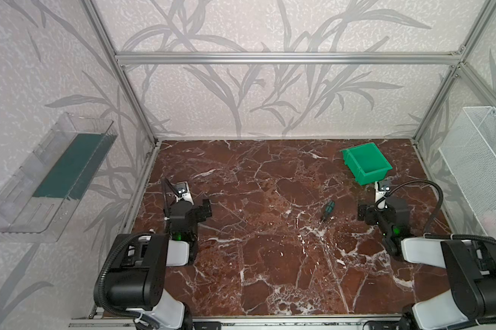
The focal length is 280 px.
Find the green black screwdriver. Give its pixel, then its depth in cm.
(331, 207), 99.7 cm
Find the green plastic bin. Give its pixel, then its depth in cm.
(366, 163), 105.2 cm
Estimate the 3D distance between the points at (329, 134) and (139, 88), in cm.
81.4
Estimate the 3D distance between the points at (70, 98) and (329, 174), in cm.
89.8
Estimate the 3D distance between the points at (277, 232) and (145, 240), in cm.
50.2
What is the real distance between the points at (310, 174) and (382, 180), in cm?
28.5
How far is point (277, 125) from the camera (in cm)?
123.7
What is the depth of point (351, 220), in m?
0.986
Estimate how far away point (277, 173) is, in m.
1.123
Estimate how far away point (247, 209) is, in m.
1.012
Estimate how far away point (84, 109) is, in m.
0.845
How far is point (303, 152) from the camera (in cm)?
119.0
